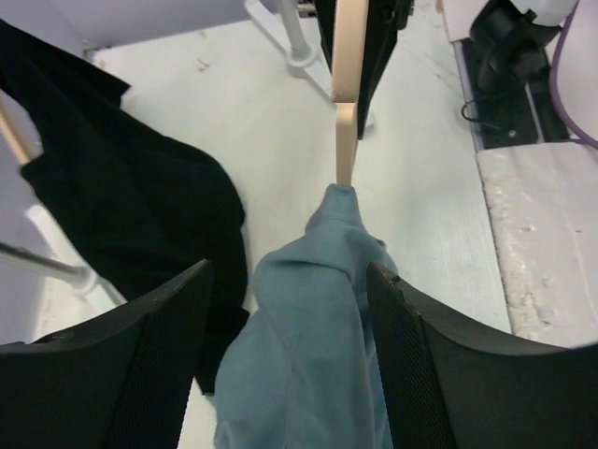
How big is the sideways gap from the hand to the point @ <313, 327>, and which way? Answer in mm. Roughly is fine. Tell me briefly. Just about 12 mm right.
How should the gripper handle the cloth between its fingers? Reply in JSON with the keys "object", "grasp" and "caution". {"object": "grey-blue cloth", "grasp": "pinch a raised fold between the two fingers", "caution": "lift slowly and avoid catching the black cloth beside it"}
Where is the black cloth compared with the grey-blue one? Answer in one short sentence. The black cloth is next to the grey-blue cloth, on its left.
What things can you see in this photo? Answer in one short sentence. There are two dark gripper fingers, a grey-blue cloth, a black cloth, a light wooden-looking strip, some pale rods and a white surface.
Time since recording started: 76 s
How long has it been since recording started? 76 seconds
